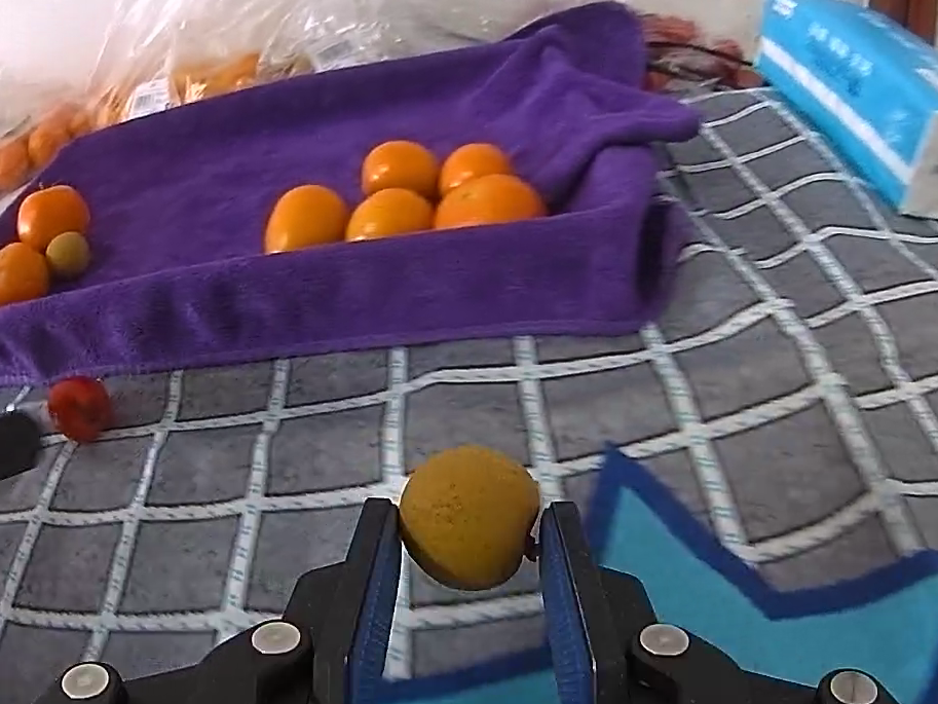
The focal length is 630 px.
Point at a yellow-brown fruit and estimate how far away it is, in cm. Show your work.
Pixel: (469, 517)
Edges: (442, 585), (487, 448)
Apparent span = √((487 − 442)² + (585 − 448)²) = 144 px
Actual span ≈ 2.6 cm
Depth = focal length × actual span / apparent span = 630 × 2.6 / 144 = 11.4 cm
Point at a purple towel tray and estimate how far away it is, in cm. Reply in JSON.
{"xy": [274, 305], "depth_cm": 20.6}
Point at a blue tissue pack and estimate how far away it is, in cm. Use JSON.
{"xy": [889, 111], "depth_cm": 21.6}
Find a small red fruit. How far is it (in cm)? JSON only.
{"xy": [79, 406], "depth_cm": 19.2}
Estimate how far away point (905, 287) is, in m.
0.186
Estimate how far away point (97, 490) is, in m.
0.183
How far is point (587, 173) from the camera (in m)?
0.230
